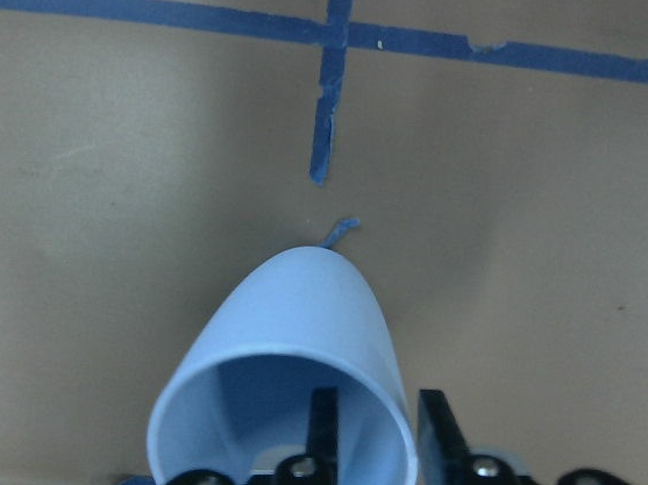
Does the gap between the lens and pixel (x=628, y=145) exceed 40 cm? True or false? false
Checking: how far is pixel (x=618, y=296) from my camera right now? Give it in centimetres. 26 cm
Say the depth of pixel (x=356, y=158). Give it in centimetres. 24 cm
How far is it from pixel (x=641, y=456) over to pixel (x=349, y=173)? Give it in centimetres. 22 cm
